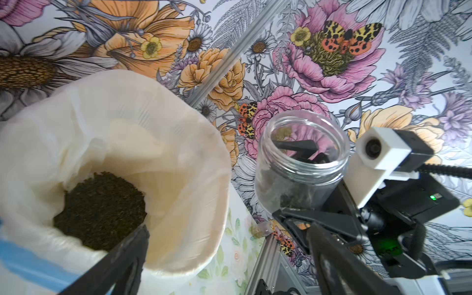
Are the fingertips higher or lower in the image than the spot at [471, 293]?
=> higher
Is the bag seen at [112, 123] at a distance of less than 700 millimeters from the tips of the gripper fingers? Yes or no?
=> yes
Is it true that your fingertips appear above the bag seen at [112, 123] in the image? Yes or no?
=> no
